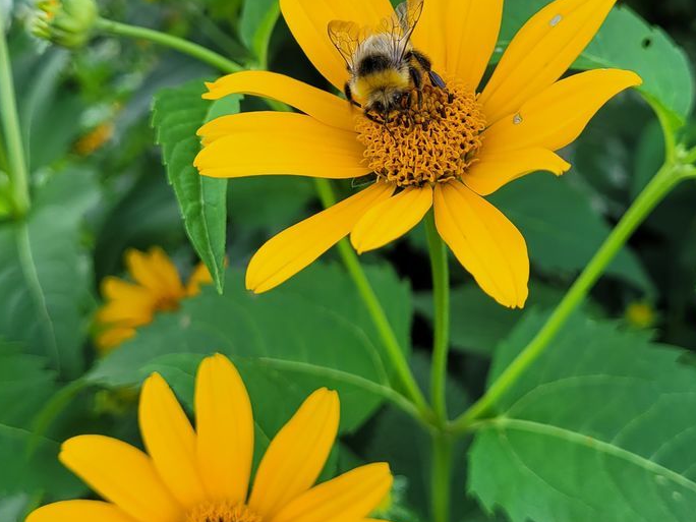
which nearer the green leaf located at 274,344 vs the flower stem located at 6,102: The green leaf.
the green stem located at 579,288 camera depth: 8 in.
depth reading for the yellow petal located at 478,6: 7 in.
